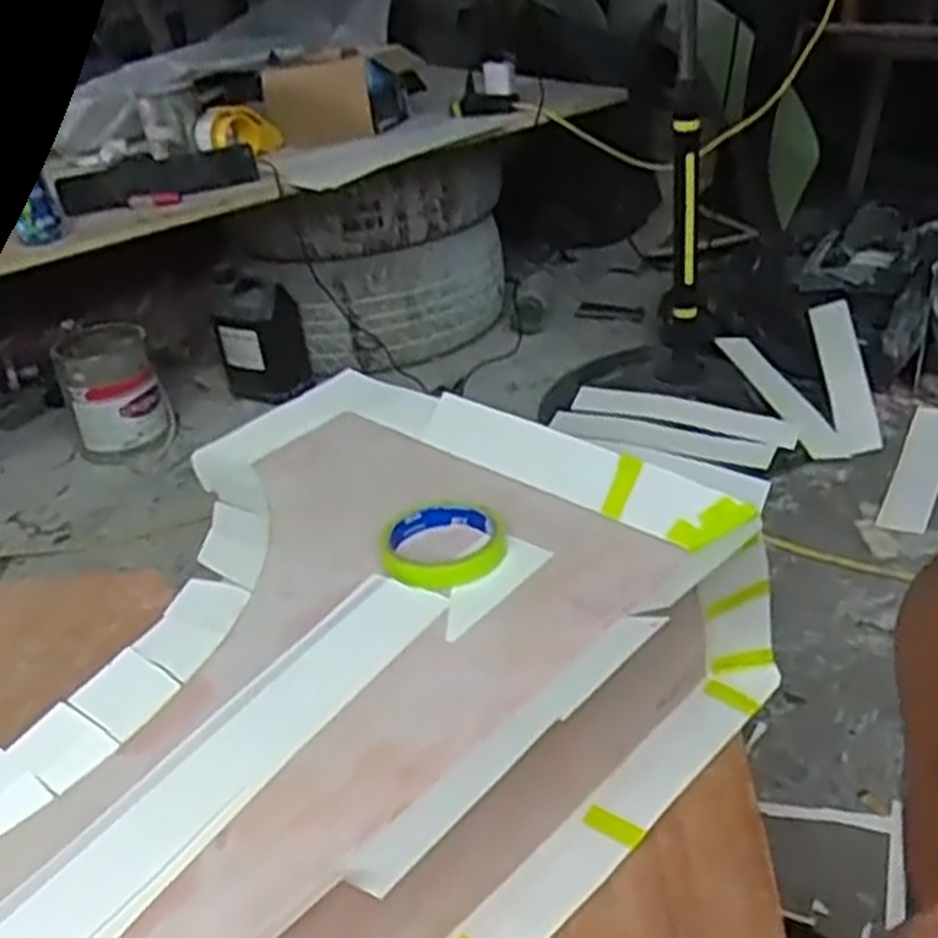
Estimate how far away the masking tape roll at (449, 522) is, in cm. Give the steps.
Edges: (380, 547), (506, 547)
Actual size ≈ 9.2 cm
Size in pixels = 506 − 380 = 126 px
Focal length ≈ 950 px
Depth = focal length × actual size ÷ size in pixels = 950 × 9.2 ÷ 126 = 69.4 cm
